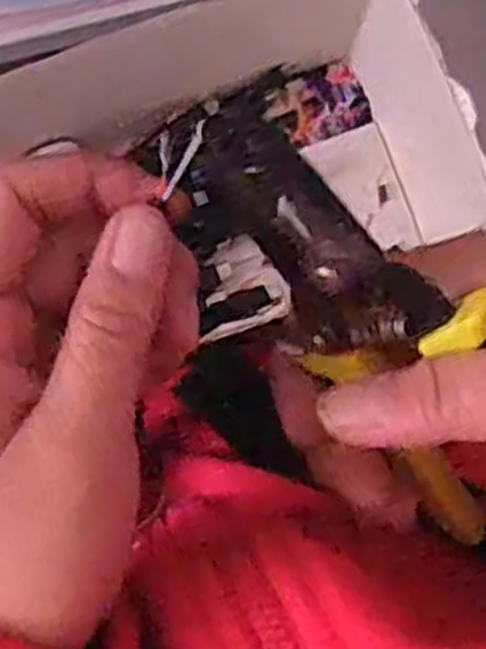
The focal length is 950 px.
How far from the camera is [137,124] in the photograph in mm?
467

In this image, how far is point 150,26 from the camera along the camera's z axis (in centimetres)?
46.4

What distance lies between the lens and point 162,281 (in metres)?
0.223

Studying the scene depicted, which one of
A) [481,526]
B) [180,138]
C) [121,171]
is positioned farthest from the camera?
[180,138]

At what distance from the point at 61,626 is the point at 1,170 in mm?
106

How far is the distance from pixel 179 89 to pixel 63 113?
0.063 m

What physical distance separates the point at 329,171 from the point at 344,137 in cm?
2.1

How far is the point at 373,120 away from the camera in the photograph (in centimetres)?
48.5

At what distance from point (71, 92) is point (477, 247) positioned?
261mm

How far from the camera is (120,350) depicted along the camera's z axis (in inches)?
8.40

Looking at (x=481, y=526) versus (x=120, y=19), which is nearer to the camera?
(x=481, y=526)

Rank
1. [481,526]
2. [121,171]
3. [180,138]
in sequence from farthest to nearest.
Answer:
[180,138], [481,526], [121,171]

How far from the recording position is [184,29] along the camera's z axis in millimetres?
471

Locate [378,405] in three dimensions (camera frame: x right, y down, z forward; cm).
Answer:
(3.3, 2.0, 23.3)

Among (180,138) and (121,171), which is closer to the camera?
(121,171)

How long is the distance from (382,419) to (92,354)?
0.236 ft

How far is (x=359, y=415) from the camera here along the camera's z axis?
0.768 ft

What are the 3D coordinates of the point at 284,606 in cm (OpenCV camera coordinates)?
(1.0, 7.0, 23.2)

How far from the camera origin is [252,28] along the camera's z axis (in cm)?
48.0

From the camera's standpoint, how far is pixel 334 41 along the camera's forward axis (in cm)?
48.7

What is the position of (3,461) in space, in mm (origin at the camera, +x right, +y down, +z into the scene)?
(-54, 31, 207)

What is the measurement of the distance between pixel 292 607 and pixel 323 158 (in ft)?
0.953
